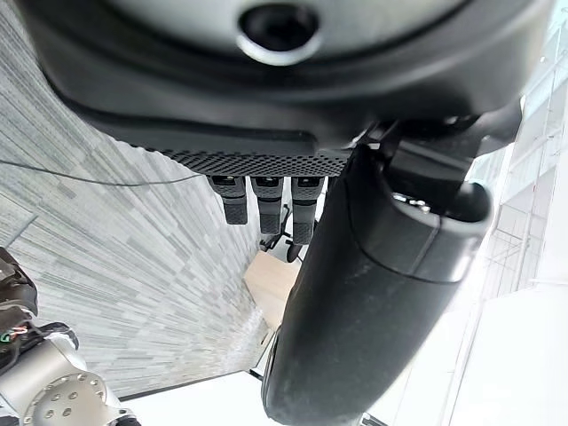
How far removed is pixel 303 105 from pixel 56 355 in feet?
1.142

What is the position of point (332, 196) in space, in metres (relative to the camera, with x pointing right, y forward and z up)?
(0.009, 0.069, 0.007)

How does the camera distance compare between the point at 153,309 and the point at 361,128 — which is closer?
the point at 361,128

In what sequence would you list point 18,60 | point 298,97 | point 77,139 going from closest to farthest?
point 298,97 < point 18,60 < point 77,139

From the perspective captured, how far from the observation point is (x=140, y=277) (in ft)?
4.039

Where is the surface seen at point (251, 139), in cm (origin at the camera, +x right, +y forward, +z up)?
(-1.0, 6.0, 1.9)

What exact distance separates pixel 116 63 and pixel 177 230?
1.418 metres

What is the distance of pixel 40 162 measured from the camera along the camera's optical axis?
707mm

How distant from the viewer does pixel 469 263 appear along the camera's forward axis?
0.183 feet

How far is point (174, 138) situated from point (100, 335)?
1.445m

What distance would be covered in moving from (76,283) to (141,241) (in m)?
0.265

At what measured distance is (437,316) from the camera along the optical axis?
0.061 m

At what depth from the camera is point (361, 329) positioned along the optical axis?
64 millimetres

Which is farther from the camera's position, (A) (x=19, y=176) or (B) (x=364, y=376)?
(A) (x=19, y=176)

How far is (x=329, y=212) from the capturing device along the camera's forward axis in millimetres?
68

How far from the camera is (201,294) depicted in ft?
6.195

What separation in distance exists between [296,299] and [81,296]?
4.021 ft

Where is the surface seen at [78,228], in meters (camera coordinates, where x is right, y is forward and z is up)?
(-0.703, 0.876, -0.020)

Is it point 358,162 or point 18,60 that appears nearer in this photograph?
point 358,162

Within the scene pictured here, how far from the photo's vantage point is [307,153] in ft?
0.210

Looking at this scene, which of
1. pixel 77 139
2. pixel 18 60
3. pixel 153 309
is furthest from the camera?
pixel 153 309

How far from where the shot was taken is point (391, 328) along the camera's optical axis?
62mm

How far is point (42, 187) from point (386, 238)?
0.988 meters
